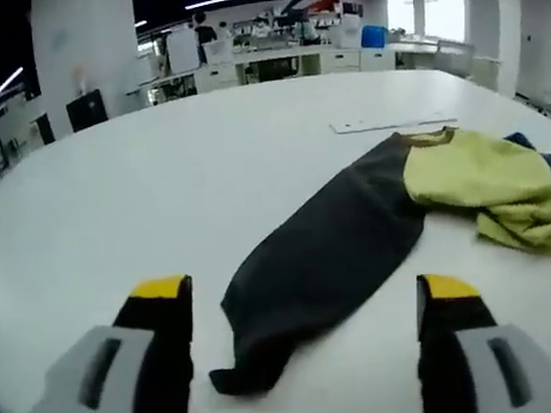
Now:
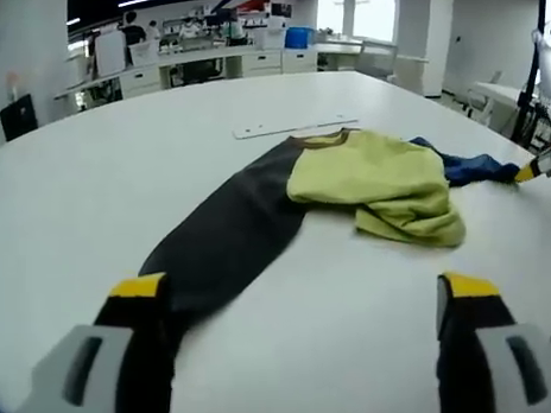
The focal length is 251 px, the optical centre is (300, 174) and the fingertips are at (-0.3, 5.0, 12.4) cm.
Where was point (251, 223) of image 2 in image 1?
[371, 224]
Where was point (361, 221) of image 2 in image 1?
[482, 226]
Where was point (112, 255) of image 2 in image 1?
[200, 251]
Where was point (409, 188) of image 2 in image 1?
[529, 191]
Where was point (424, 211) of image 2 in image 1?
[542, 217]
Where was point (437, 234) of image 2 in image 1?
out of view
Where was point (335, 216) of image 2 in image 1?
[454, 220]
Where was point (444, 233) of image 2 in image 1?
out of view
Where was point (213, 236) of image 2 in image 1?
[329, 237]
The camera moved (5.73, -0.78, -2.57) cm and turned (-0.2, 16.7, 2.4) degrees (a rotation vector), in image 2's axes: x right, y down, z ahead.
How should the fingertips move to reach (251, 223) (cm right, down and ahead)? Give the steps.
Match in image 1: (371, 224)
Lens distortion: too large to triangulate
Estimated depth ≈ 28.2 cm
Right of the camera ≈ -5.7 cm
Down from the camera ≈ 5.7 cm
Offset = (right, down, depth) − fingertips = (-5.7, 5.7, 28.2) − (-0.3, 5.0, 12.4) = (-5.4, 0.7, 15.8) cm
Between the fingers? no
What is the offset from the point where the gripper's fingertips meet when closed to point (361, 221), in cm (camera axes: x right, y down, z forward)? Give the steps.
Match in image 1: (482, 226)
Lens distortion: too large to triangulate
Estimated depth ≈ 28.6 cm
Right of the camera ≈ 7.1 cm
Down from the camera ≈ 5.5 cm
Offset = (right, down, depth) − fingertips = (7.1, 5.5, 28.6) − (-0.3, 5.0, 12.4) = (7.4, 0.5, 16.2) cm
Between the fingers? no
